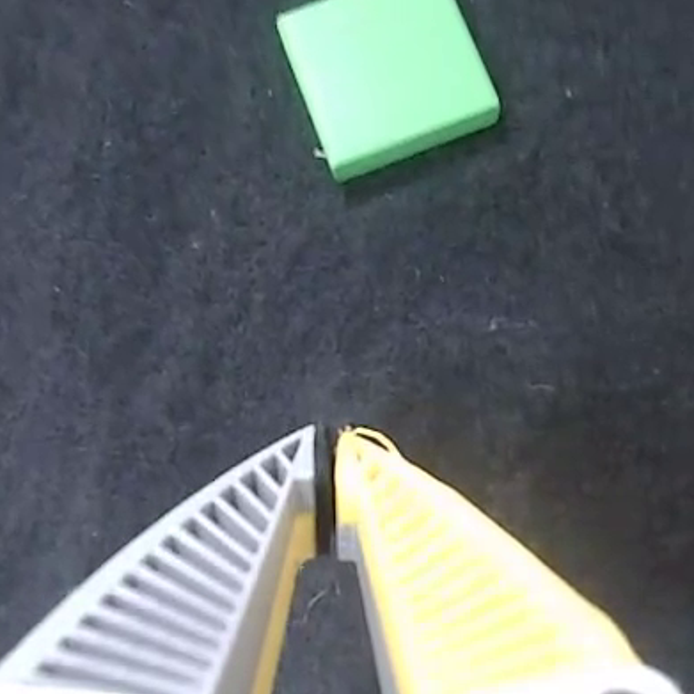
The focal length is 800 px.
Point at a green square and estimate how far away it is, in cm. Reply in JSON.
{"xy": [386, 70], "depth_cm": 15.7}
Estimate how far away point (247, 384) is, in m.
0.155
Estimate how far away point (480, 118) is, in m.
0.156
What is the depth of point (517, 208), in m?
0.156
